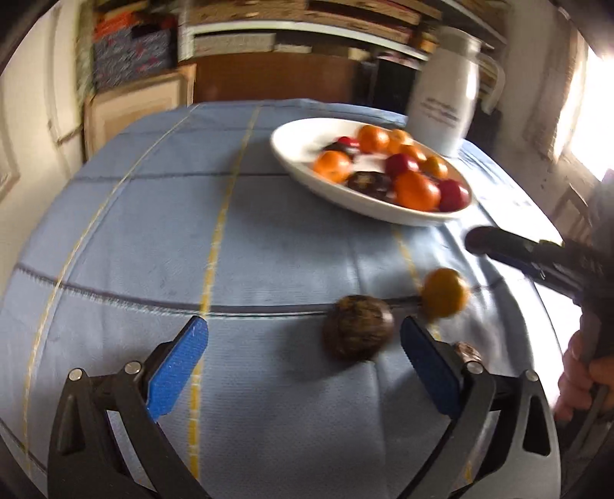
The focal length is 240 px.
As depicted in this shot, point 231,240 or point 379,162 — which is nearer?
point 231,240

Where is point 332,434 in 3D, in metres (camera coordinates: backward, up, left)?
(-0.096, -0.095, -0.015)

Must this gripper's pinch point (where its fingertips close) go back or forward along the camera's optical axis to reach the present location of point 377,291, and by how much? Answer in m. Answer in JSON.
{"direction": "forward", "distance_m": 0.032}

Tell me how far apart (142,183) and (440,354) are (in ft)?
1.026

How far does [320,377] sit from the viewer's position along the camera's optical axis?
0.119 metres

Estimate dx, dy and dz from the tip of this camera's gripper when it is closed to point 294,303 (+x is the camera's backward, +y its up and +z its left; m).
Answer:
(-0.020, 0.002, 0.006)

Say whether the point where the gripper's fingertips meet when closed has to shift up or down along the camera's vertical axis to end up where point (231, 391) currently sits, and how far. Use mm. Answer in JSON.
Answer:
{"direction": "down", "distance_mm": 40}

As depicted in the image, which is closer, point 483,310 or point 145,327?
point 145,327

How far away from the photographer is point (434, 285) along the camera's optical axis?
0.456 ft

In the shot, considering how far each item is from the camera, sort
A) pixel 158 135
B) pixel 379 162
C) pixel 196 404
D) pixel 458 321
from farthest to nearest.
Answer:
pixel 158 135
pixel 379 162
pixel 458 321
pixel 196 404

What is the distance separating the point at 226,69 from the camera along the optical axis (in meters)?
0.811

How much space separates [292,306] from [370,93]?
123.1cm

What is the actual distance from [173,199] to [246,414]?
0.675 ft

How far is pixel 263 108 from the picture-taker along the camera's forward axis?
451 millimetres

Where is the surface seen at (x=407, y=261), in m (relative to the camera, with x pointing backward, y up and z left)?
(-0.185, -0.007, -0.087)

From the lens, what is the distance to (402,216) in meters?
0.176

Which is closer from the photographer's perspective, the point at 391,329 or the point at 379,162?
the point at 391,329

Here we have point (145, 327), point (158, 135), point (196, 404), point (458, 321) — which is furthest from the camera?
point (158, 135)

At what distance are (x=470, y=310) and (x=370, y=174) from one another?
6.08 inches

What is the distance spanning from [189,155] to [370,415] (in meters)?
0.339

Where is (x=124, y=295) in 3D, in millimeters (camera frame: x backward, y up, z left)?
(-134, -31, 130)

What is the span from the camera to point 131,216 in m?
0.188

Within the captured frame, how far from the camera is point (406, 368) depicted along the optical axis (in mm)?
124

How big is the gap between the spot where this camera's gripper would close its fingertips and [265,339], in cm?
2.7

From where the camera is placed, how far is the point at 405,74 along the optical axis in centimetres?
83.1

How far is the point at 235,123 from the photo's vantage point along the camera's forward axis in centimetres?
37.2

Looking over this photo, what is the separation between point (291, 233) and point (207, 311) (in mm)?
91
